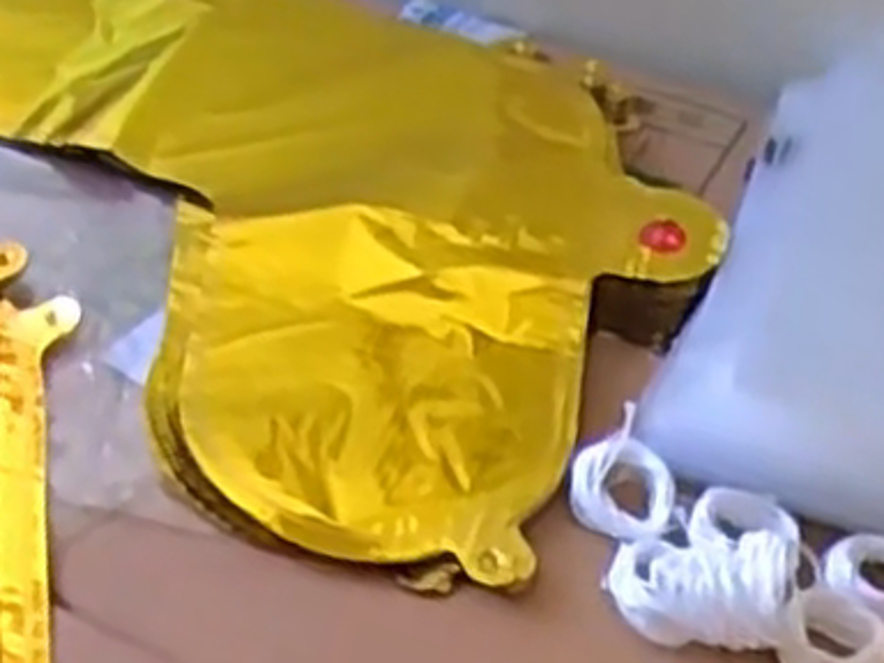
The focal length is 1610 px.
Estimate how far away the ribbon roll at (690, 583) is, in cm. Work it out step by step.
Endpoints: (604, 585), (796, 585)
Real size ≈ 4.8 cm
Apparent size = 796 - 604 = 192 px
Distance from the camera = focal length · real size / apparent size = 1610 · 4.8 / 192 = 40.2 cm
